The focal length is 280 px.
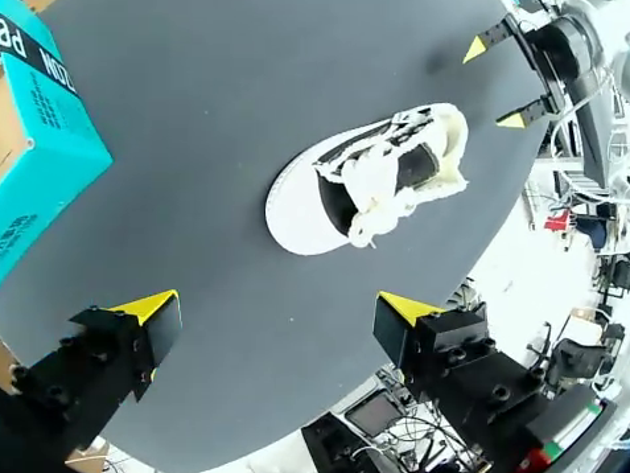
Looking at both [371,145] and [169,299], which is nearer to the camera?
[169,299]

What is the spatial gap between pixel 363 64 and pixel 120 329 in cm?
34.6

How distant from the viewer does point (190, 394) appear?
29.1cm

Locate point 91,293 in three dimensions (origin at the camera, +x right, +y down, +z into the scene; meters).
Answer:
(-0.245, 0.075, 0.236)

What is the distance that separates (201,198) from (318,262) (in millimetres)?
143

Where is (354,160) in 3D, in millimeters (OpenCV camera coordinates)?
(36, -67, 241)

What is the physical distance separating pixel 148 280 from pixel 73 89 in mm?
231

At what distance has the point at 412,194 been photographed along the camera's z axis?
0.23 m

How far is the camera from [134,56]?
207 mm

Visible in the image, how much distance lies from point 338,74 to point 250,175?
15.6cm

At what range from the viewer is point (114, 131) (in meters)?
0.22

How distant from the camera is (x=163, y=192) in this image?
0.809 ft

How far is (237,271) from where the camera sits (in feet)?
0.93

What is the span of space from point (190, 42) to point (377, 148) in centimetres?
22.7

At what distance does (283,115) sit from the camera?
0.888 feet

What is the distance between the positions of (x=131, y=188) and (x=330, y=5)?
32.4 centimetres

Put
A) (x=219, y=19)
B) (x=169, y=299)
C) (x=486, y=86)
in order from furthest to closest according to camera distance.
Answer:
(x=486, y=86)
(x=219, y=19)
(x=169, y=299)

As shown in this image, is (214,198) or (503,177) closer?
(214,198)

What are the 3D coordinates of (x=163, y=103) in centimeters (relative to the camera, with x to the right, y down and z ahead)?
(-15.3, -13.3, 23.0)

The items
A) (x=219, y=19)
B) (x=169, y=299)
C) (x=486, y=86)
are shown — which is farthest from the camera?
(x=486, y=86)

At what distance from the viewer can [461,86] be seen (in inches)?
13.46

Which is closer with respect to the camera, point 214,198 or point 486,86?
point 214,198

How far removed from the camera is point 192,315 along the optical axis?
10.86 inches
